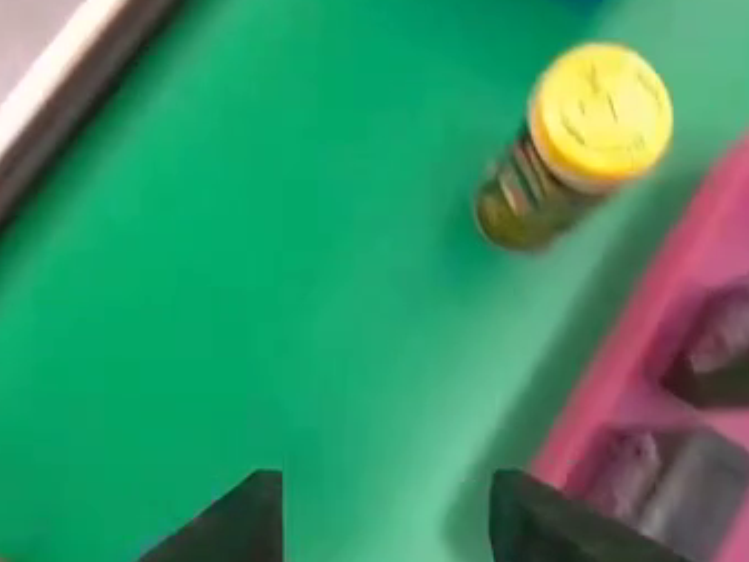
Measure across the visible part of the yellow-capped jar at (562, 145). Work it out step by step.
True size ≈ 4.1 cm
Edges: (526, 121), (620, 184)
Size in the image = √((620 - 526)² + (184 - 121)²) = 113 px
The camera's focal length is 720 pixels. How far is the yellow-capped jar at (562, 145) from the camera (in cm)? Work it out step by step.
Distance from the camera = focal length × true size / size in the image = 720 × 4.1 / 113 = 26.1 cm
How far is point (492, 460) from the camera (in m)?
0.35
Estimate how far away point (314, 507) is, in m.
0.35
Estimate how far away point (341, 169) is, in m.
0.36
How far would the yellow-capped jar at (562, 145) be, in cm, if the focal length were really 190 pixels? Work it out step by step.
Distance from the camera = focal length × true size / size in the image = 190 × 4.1 / 113 = 6.9 cm
